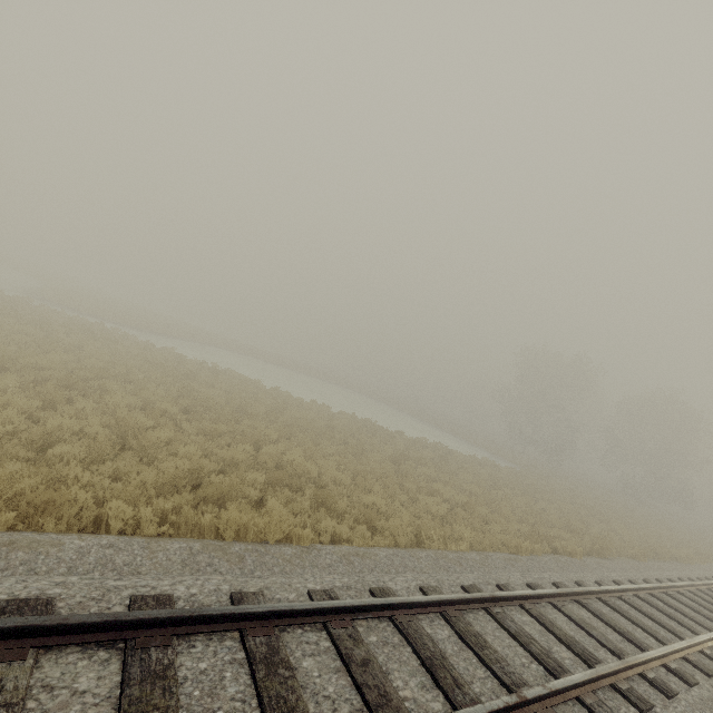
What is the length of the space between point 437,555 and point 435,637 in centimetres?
304

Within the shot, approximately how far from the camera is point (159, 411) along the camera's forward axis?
32.9ft

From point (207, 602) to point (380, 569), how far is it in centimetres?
332

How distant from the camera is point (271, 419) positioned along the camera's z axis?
49.2 ft

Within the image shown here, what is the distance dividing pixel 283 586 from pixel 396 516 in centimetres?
561

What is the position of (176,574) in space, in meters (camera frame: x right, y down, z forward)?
(-2.31, 2.80, 4.58)

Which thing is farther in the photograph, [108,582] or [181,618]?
[108,582]

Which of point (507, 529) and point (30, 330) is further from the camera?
point (30, 330)

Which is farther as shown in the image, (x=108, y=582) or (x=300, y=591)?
(x=300, y=591)

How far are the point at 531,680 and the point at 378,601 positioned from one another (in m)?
2.33

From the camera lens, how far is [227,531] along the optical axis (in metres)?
5.83

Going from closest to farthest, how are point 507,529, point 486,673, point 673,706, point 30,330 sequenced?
point 486,673, point 673,706, point 507,529, point 30,330

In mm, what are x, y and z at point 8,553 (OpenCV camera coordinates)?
(-3891, 2198, 3984)

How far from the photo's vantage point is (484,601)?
614 centimetres

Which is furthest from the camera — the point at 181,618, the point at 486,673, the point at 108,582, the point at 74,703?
the point at 486,673

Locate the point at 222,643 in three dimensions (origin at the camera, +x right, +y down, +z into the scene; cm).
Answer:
(-139, 297, 369)

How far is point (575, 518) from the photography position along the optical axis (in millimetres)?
17859

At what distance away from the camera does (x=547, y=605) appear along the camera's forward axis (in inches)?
281

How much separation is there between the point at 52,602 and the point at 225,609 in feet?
5.23

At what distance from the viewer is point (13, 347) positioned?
12.0m
